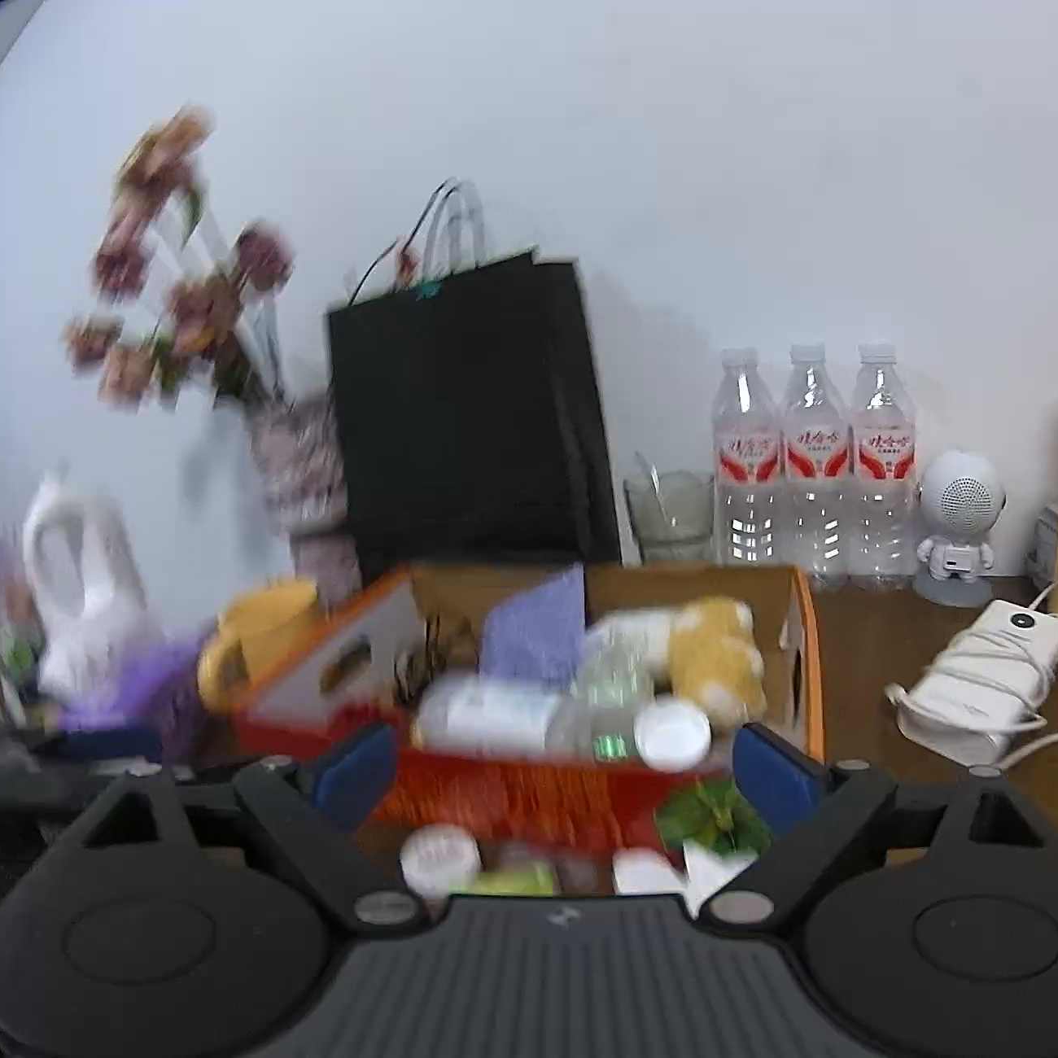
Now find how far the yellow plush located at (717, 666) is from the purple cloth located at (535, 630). 155 millimeters
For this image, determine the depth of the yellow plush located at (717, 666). 349 millimeters
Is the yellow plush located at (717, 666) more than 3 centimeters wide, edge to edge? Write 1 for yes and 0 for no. 1
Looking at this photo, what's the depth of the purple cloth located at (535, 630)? 454 millimeters
